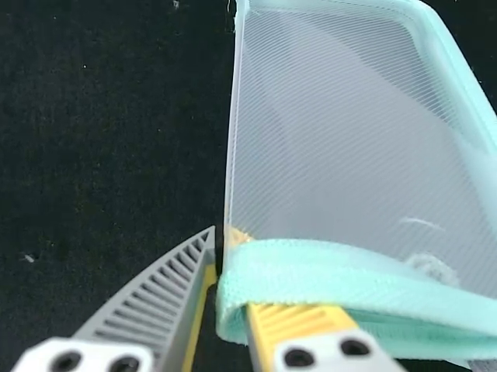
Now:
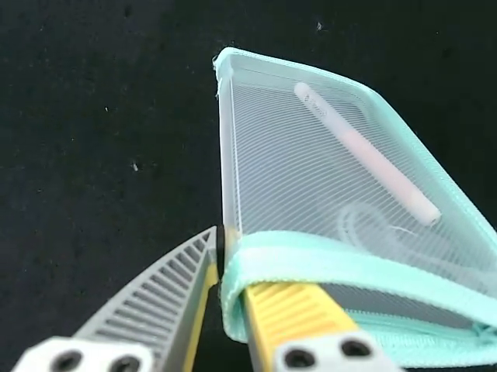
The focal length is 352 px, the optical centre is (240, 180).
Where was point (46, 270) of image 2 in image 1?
out of view
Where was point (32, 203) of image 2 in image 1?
out of view
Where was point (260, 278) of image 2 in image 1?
moved
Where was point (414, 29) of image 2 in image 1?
out of view
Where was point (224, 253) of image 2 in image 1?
moved
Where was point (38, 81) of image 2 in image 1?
out of view
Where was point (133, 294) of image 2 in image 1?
on the gripper
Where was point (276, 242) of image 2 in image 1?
moved
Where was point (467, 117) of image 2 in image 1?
out of view
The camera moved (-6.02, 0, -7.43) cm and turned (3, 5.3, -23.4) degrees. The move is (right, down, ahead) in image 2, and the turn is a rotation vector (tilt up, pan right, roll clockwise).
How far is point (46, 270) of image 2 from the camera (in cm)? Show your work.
In image 1: out of view, so can't triangulate
Estimated depth: about 25.0 cm
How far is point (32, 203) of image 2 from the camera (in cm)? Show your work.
In image 1: out of view, so can't triangulate
Estimated depth: about 24.9 cm
